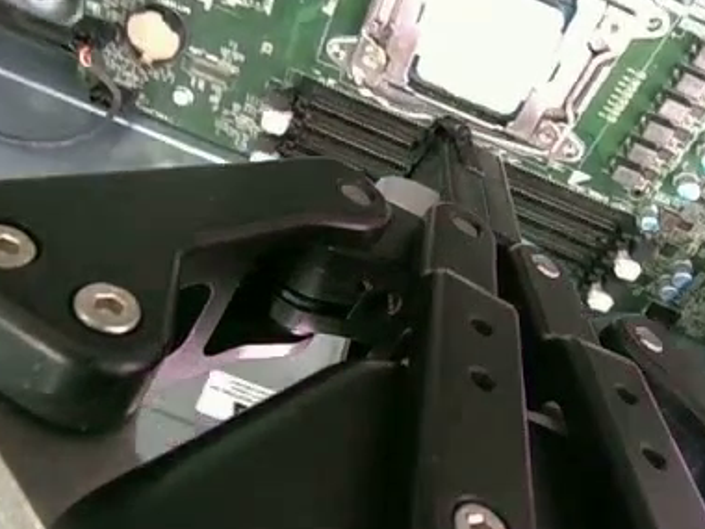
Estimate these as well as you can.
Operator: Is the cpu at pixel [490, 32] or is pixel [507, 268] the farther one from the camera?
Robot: Probably the cpu at pixel [490, 32].
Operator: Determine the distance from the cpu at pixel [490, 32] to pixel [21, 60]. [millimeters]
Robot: Just about 195 millimeters.
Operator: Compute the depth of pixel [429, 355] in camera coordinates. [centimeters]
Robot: That's 8.5 centimeters.
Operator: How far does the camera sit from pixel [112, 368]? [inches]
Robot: It's 2.8 inches away.
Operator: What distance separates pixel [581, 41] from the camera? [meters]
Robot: Its depth is about 0.240 meters.
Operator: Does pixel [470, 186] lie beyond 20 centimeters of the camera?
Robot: No
